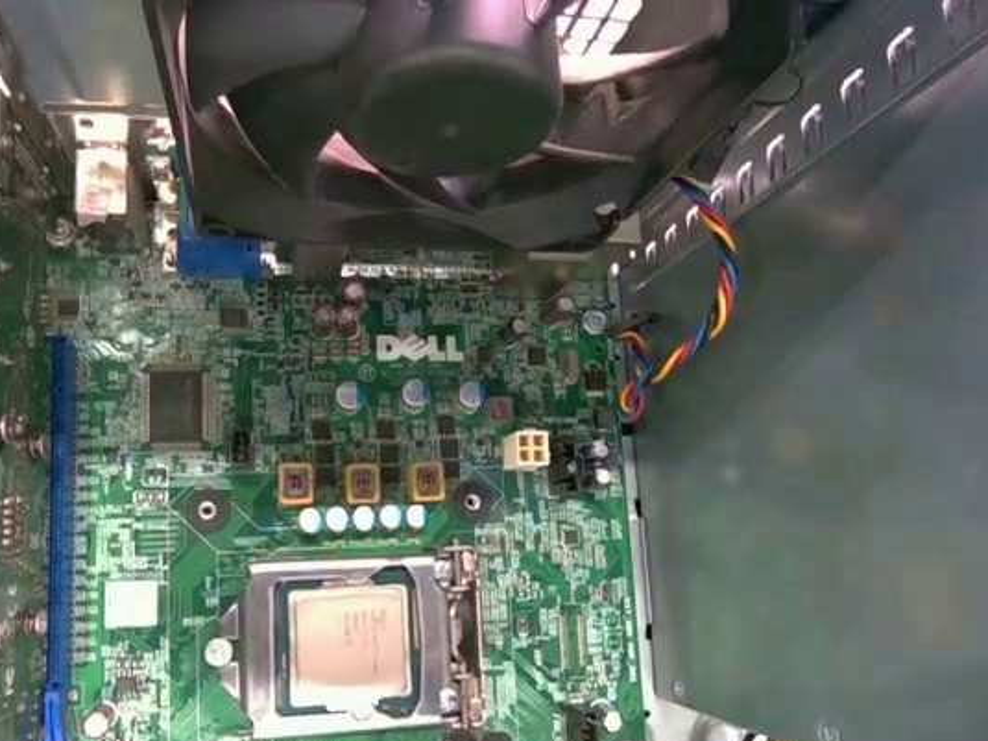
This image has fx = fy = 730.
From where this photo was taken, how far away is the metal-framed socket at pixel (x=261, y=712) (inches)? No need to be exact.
It's 8 in away.
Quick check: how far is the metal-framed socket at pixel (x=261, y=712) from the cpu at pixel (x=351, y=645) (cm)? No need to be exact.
It's about 3 cm.
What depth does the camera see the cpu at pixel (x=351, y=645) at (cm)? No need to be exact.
The depth is 20 cm.
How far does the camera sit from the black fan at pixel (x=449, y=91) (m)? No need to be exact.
Somewhere near 0.11 m.
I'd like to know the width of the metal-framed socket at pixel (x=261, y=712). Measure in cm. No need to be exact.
Probably around 6 cm.
